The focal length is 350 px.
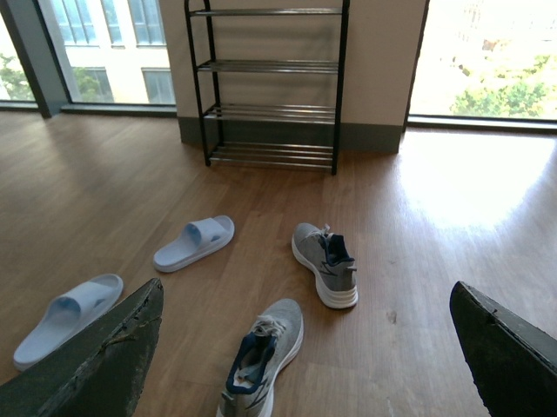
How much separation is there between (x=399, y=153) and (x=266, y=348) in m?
1.18

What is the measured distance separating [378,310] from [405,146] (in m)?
1.02

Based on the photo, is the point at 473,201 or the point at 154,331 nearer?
the point at 154,331

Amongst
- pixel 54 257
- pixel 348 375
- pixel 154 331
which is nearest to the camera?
pixel 154 331

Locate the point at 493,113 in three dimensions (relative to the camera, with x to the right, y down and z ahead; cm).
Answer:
(113.3, -52.0, 180.4)

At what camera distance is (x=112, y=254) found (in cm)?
93.4

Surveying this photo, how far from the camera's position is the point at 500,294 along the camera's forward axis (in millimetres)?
782

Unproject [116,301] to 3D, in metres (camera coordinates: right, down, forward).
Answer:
(-0.371, 0.206, 0.790)

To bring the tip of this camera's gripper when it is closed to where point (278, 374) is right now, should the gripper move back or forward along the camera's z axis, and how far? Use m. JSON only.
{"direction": "forward", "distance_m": 0.528}

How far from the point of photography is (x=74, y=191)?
4.038 feet

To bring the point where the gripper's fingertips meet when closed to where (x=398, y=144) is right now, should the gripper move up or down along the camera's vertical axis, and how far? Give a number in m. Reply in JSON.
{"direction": "up", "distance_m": 0.299}

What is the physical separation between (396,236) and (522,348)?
0.95m

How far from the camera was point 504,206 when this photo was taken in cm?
111.8

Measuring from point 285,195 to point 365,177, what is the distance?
0.33m

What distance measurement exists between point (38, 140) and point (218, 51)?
1.04 meters

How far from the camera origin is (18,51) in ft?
5.91

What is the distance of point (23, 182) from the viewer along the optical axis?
1.28 m

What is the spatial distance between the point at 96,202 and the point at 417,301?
103.4 centimetres

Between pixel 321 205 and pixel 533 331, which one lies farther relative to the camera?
pixel 321 205

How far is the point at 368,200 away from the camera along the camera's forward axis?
1.16 metres

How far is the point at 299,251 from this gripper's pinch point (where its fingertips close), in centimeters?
72.5

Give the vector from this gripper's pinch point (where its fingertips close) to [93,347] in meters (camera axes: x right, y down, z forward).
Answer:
(-0.046, 0.005, -0.030)

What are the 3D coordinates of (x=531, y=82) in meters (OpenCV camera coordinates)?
(1.253, -0.645, 1.699)

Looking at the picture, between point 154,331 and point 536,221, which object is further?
point 536,221

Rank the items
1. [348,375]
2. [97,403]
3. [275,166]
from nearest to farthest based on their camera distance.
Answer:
[97,403] → [348,375] → [275,166]

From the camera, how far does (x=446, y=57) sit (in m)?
1.71

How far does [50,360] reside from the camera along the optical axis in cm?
6.5
